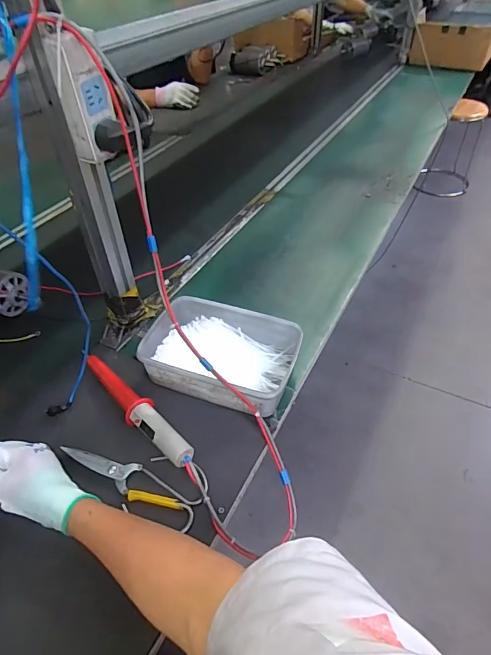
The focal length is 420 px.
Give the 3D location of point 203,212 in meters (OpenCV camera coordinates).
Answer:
(-0.103, -0.281, 1.020)

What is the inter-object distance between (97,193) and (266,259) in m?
0.407

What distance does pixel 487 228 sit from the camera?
2.309 meters

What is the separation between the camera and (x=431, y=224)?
2297 millimetres

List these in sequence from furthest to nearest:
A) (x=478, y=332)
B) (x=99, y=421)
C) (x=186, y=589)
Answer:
(x=478, y=332), (x=99, y=421), (x=186, y=589)

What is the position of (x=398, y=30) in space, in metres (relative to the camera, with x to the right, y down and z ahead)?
(0.838, -1.624, 2.287)

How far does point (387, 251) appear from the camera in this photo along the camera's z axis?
1899 mm

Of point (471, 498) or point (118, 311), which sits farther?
point (471, 498)

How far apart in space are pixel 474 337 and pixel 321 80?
4.334ft

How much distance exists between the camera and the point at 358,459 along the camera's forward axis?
1340 mm

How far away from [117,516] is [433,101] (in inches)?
69.48

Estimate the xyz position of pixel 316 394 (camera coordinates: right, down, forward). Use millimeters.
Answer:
(244, 230, 1435)

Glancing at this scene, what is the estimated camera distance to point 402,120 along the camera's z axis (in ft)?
4.770

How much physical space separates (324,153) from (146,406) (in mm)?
1013

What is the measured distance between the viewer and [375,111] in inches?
59.40

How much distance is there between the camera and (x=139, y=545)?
0.425 m

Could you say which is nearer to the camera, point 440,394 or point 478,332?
point 440,394

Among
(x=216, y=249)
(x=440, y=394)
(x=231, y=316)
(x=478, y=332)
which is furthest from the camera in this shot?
(x=478, y=332)

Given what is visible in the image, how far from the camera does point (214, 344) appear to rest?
26.87 inches

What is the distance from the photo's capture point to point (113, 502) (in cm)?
52.0

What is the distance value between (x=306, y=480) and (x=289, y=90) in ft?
5.130

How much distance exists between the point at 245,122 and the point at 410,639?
1.552 metres

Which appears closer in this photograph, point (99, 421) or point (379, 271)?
point (99, 421)
